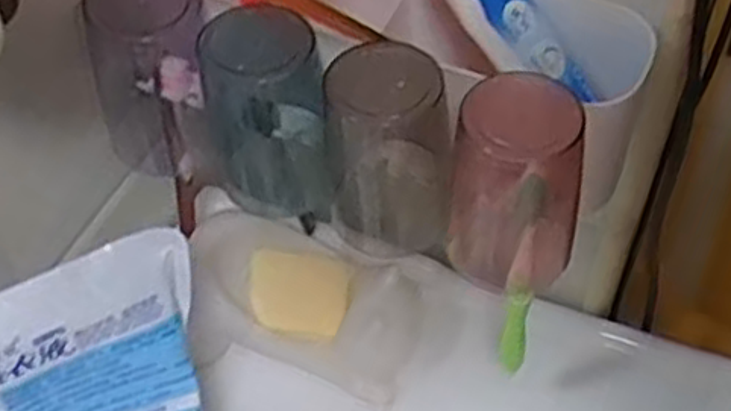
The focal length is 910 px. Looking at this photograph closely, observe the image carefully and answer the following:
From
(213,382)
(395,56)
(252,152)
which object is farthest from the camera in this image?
(213,382)

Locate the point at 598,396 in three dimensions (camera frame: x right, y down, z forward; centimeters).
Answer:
(15.8, 13.0, 60.4)

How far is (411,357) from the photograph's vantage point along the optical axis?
2.018 feet

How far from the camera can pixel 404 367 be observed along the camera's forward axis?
2.005 ft

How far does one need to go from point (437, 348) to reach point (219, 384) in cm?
14.4

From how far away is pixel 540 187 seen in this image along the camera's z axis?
0.416 metres

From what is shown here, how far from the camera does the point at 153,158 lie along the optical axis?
509mm

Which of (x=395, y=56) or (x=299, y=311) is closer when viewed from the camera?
(x=395, y=56)

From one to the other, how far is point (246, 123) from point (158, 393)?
5.57 inches

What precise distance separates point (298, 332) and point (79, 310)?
0.628 feet

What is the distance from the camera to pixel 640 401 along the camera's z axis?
23.63 inches

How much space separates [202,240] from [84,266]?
16.0 cm

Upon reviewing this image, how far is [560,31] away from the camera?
0.474m

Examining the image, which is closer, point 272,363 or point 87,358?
point 87,358

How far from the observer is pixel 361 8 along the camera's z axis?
0.533 m

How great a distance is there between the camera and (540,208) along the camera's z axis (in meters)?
0.427

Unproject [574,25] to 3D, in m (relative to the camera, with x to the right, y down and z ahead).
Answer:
(0.109, -0.094, 0.468)

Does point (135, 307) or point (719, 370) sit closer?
point (135, 307)

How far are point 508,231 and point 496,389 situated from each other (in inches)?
7.69

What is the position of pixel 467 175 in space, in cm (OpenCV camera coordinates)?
(5.0, -1.5, 43.9)

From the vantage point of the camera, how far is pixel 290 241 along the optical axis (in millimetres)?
618

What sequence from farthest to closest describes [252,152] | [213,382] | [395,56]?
[213,382] → [252,152] → [395,56]

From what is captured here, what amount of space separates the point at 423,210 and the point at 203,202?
19.4 cm
